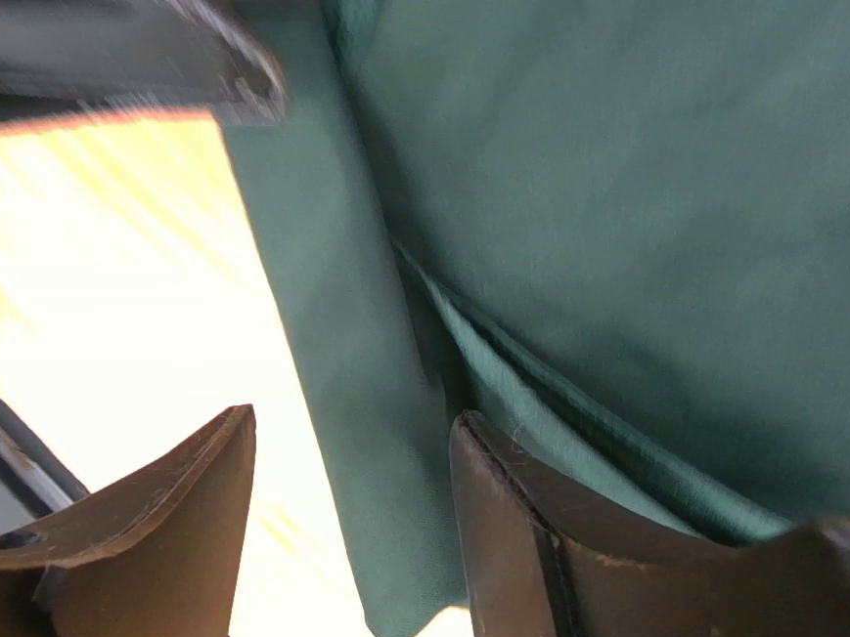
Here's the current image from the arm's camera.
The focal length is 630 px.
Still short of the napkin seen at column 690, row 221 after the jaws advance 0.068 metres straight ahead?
No.
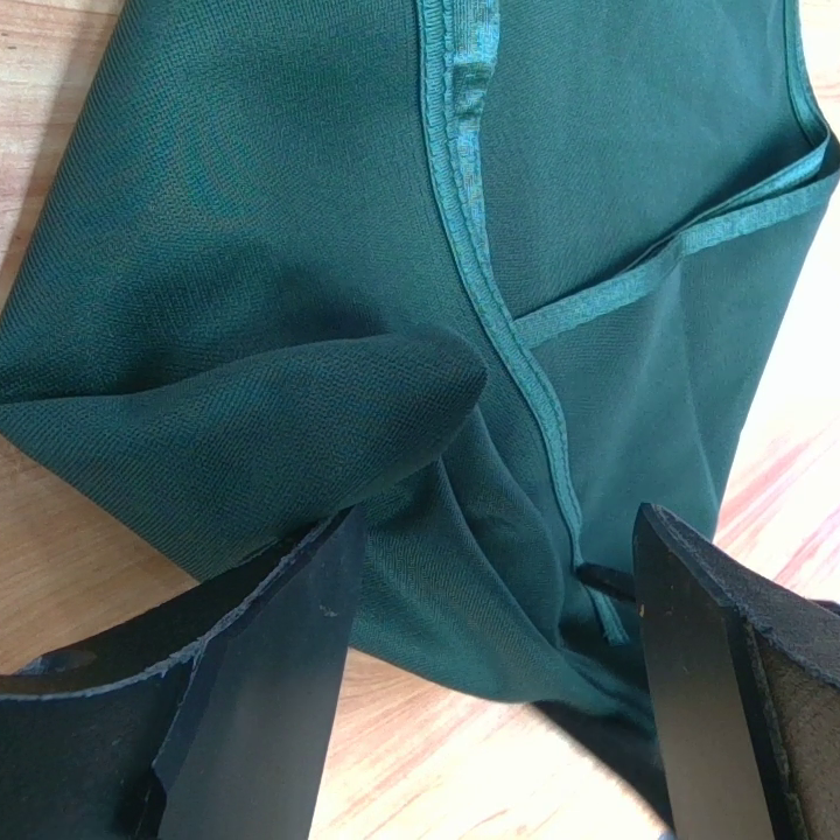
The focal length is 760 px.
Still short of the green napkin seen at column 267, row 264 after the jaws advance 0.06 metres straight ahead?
No.
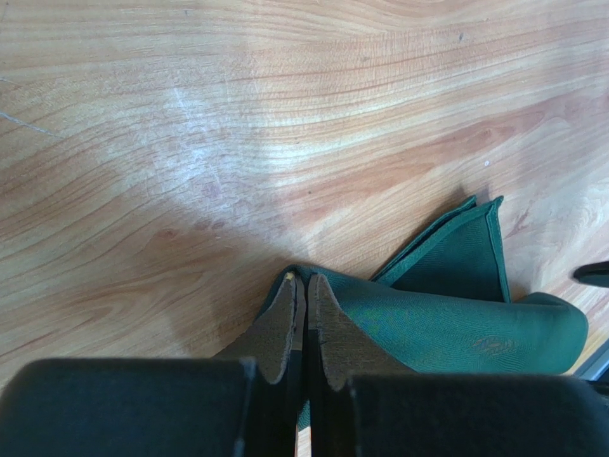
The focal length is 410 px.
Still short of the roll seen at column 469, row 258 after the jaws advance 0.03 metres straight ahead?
Yes.
